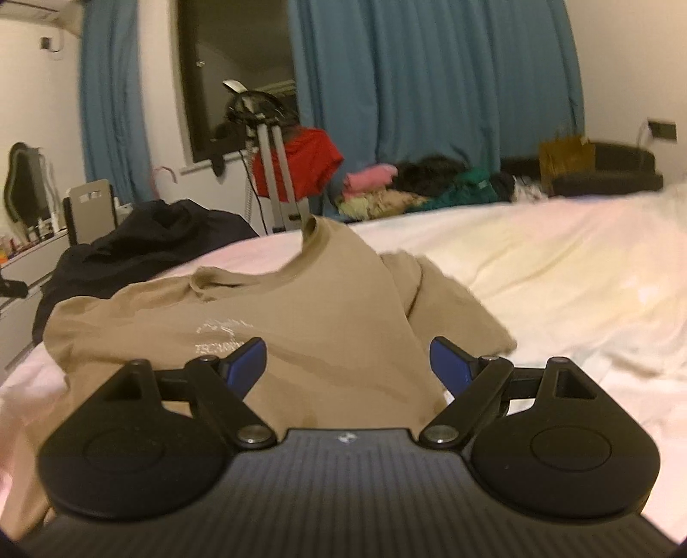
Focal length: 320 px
Which is the closer of the two, the white printed logo at (221, 332) or the bed at (536, 266)?
the white printed logo
Tell me the distance between the camera and the tan t-shirt at (300, 309). A rough figure will do. Spell it out.
thirty centimetres
Calculate the distance from the white printed logo at (221, 332) to the red garment at (305, 163). A rough figure will do. Spell it out.
one hundred two centimetres
Kindly provide the distance between point (208, 160) and the tan t-shirt at (300, 309). A rough figure will do. Spell it out.
one hundred seventy centimetres
Which is farther from the spot the photo was taken from, the grey stand at (268, 171) or point (557, 65)?
point (557, 65)
Report the depth value at the red garment at (305, 163). A rough figure will do. Spell it out.
one hundred nineteen centimetres
